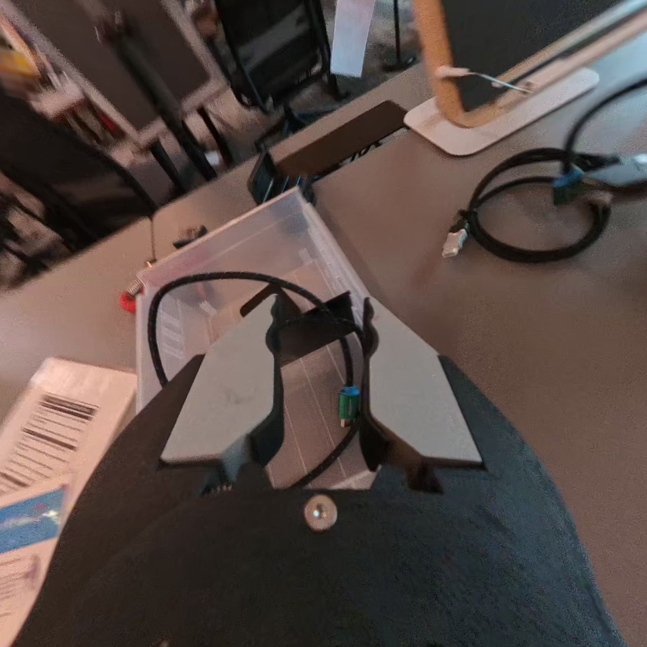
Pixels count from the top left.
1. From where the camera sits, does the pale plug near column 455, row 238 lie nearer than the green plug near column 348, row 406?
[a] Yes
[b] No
[b] No
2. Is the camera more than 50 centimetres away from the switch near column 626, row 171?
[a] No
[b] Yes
[a] No
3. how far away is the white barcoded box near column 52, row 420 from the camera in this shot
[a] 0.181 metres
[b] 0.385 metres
[b] 0.385 metres
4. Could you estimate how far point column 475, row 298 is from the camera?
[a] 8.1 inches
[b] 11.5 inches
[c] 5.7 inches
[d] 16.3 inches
[b] 11.5 inches
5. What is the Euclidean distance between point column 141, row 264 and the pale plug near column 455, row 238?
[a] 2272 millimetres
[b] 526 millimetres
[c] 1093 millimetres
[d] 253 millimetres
[b] 526 millimetres
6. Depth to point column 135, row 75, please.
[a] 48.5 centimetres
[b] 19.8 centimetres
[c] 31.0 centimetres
[a] 48.5 centimetres
